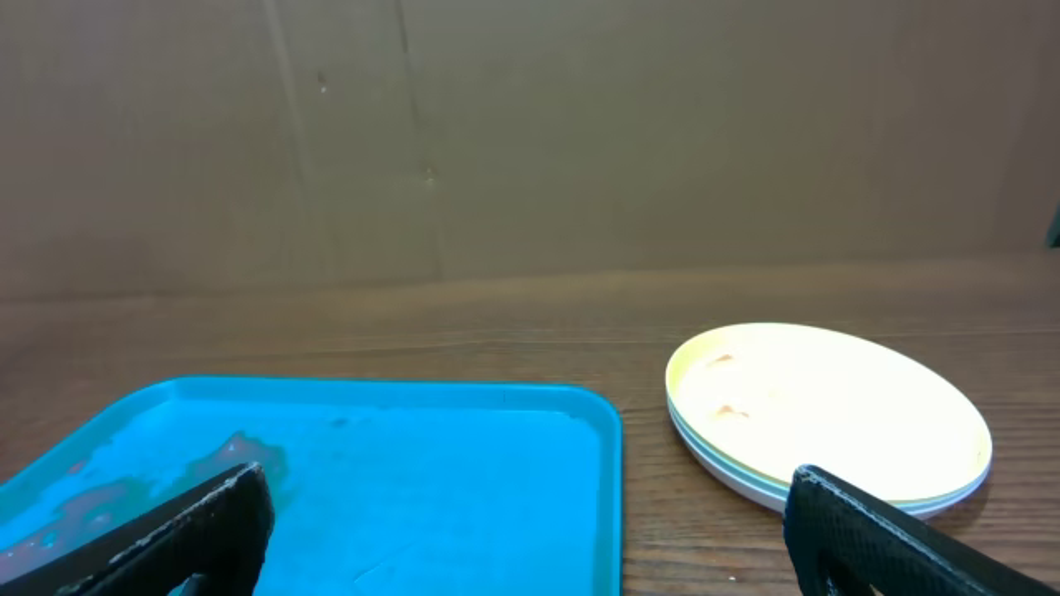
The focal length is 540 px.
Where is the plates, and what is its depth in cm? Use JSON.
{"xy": [828, 414], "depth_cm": 35.6}
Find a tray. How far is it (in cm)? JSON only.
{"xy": [431, 480], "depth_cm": 34.7}
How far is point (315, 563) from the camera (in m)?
0.297
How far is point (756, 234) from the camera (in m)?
0.597
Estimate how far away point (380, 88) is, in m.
0.577
